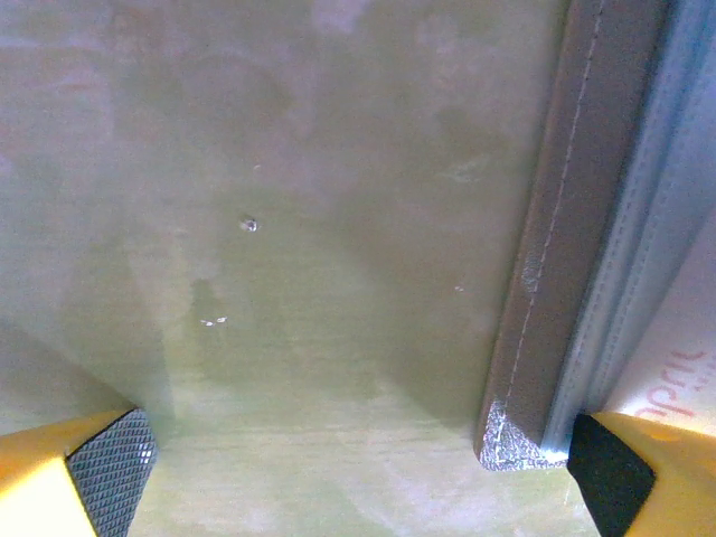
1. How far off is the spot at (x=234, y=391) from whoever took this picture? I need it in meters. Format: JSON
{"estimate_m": 0.089}
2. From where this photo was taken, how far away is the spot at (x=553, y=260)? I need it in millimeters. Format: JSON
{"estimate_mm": 77}
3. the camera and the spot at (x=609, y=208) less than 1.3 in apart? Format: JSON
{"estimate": false}
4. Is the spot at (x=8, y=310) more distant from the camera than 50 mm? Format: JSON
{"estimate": true}
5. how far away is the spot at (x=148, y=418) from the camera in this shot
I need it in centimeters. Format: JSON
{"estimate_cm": 9.1}
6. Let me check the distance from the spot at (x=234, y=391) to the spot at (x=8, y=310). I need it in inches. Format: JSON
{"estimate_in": 1.7}
